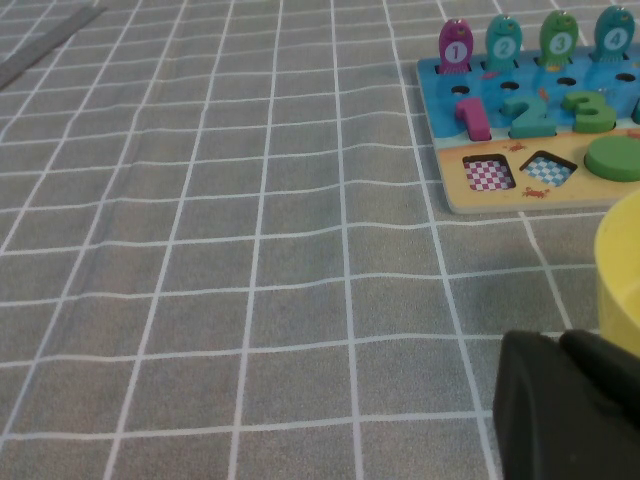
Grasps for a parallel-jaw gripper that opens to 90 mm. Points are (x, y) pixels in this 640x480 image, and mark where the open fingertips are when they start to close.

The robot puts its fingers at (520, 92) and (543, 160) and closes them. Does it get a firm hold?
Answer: Yes

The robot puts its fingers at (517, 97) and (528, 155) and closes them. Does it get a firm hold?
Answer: Yes

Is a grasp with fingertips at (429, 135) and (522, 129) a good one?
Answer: No

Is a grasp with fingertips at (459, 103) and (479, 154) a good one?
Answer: Yes

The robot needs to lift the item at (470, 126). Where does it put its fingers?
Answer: [[440, 129], [501, 124]]

